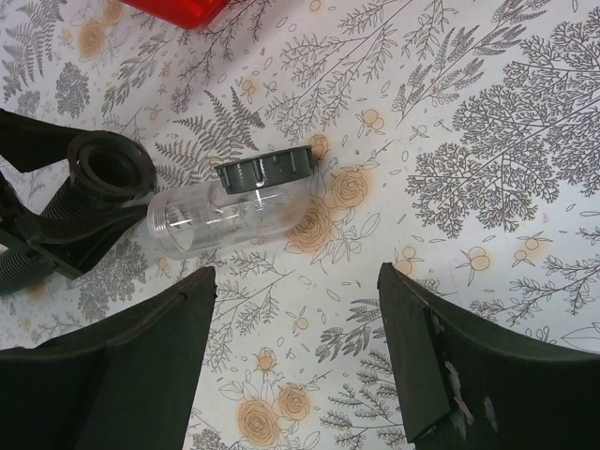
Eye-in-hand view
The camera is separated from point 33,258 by 30 centimetres.
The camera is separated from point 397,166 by 25 centimetres.
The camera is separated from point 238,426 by 31 centimetres.
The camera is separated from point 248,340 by 31 centimetres.
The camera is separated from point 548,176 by 21 centimetres.
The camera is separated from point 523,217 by 22 centimetres.
